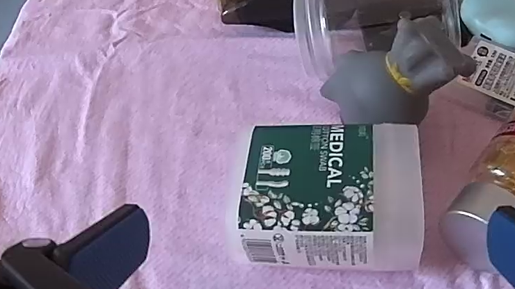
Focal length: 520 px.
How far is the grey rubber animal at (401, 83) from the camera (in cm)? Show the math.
Real size ≈ 4.0 cm
Edge pixels: (374, 51), (426, 112)
Size in the image = √((426 − 374)² + (112 − 51)²) = 80 px
Depth = focal length × real size ÷ size in the image = 520 × 4.0 ÷ 80 = 26.0 cm
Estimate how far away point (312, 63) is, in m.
0.286
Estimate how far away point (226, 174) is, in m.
0.266
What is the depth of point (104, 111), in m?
0.299
